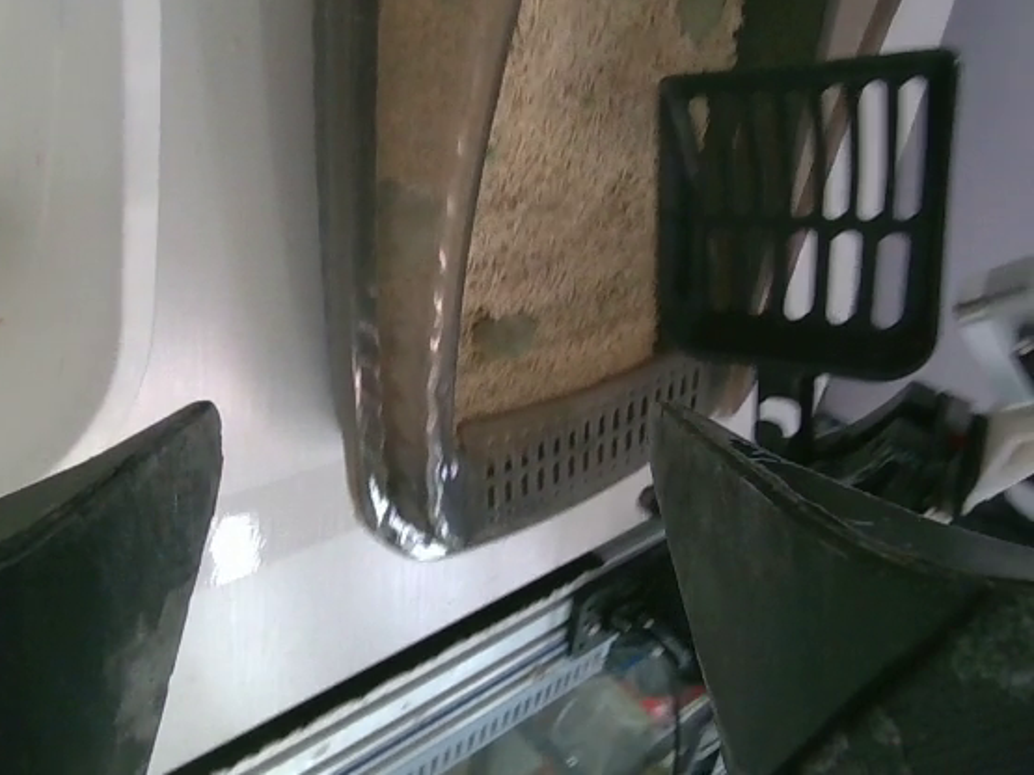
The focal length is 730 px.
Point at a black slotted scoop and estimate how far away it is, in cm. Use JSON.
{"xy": [854, 131], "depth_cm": 23.7}
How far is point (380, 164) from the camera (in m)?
0.224
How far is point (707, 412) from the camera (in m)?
0.401
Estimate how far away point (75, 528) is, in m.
0.092
